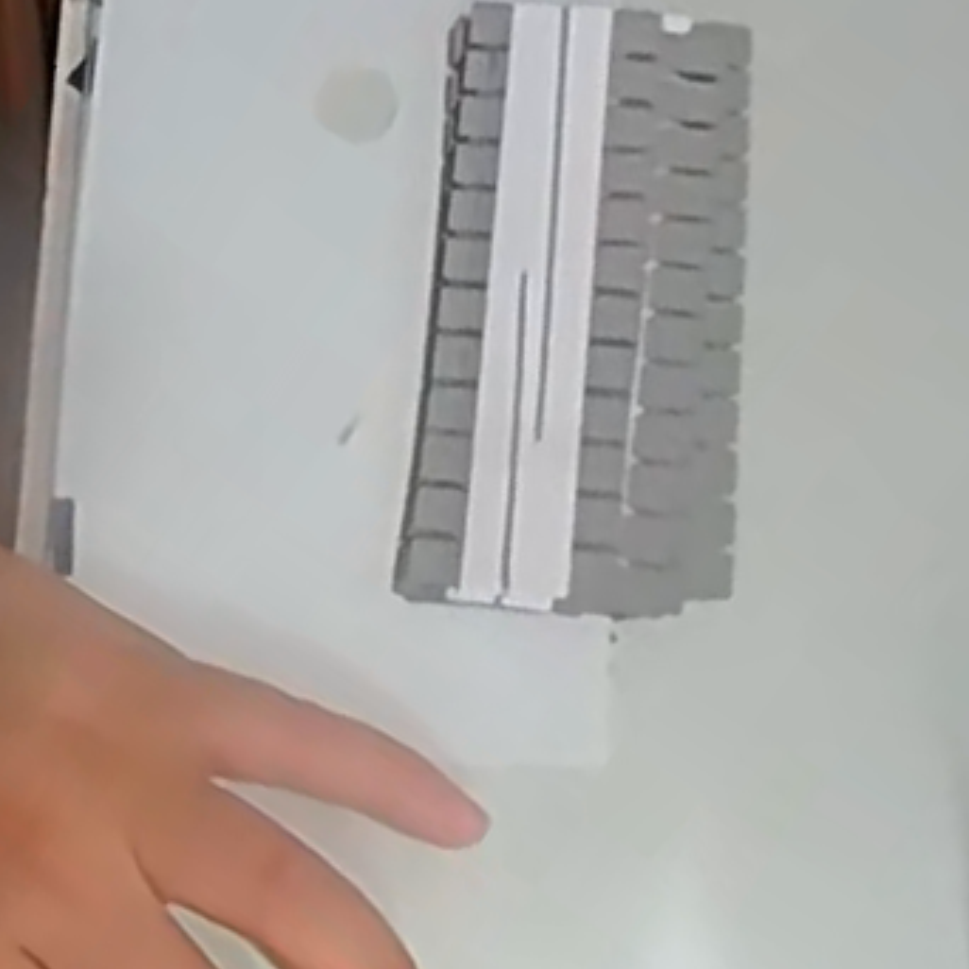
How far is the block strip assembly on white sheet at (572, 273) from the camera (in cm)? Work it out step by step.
Endpoints: (599, 4), (556, 614)
Physical size ≈ 12.1 cm
Apparent size = sqrt((599 - 556)^2 + (614 - 4)^2) = 612 px
Focal length ≈ 1610 px
Depth = focal length * physical size / apparent size = 1610 * 12.1 / 612 = 31.8 cm
